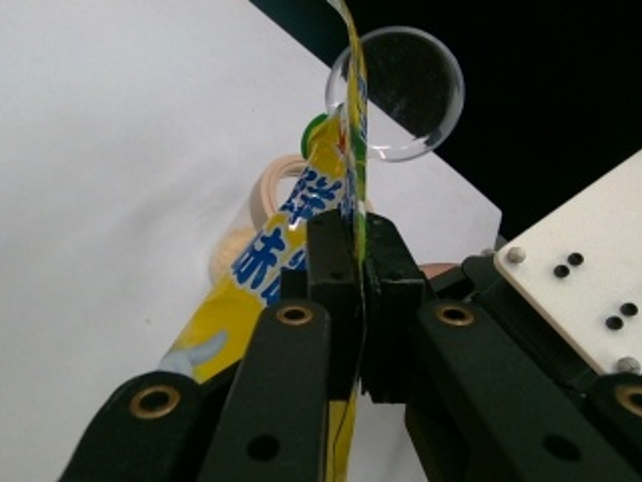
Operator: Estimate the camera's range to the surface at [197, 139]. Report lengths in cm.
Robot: 36.0
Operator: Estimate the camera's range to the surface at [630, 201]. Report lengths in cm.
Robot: 15.6
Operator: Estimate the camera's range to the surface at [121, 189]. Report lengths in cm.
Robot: 30.1
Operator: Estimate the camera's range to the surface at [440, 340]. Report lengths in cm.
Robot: 6.8
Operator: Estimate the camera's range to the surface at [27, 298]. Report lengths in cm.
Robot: 23.6
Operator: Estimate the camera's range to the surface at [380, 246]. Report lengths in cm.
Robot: 9.5
